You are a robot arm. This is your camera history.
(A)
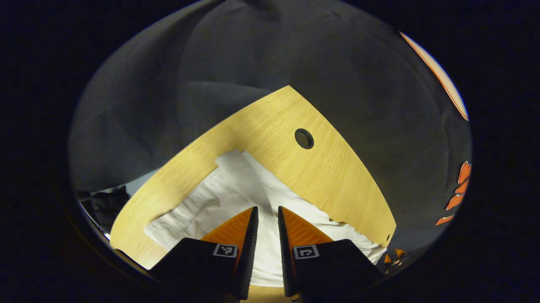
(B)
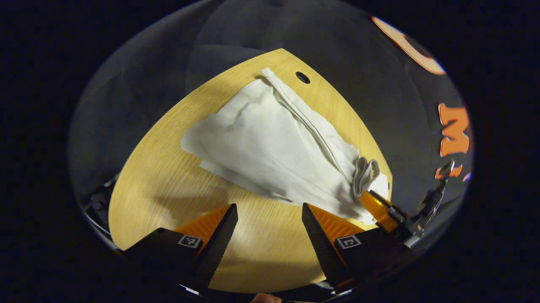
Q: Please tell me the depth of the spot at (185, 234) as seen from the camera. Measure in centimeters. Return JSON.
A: {"result_cm": 6.3}
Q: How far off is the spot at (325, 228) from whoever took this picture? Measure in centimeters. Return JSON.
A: {"result_cm": 8.5}
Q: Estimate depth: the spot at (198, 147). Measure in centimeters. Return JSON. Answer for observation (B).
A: {"result_cm": 15.6}
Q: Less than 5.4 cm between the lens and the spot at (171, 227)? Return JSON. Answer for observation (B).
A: {"result": false}
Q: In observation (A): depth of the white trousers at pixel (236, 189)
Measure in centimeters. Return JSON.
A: {"result_cm": 19.1}
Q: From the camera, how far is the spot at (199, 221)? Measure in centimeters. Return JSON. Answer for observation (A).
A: {"result_cm": 15.1}
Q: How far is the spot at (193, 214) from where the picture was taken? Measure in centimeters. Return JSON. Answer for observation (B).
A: {"result_cm": 13.5}
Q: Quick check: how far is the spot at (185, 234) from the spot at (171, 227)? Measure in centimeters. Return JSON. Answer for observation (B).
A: {"result_cm": 9.9}
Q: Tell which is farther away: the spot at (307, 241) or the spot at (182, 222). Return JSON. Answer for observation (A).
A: {"result": "spot at (182, 222)"}
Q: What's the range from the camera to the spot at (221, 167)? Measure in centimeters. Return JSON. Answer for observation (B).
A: {"result_cm": 16.6}
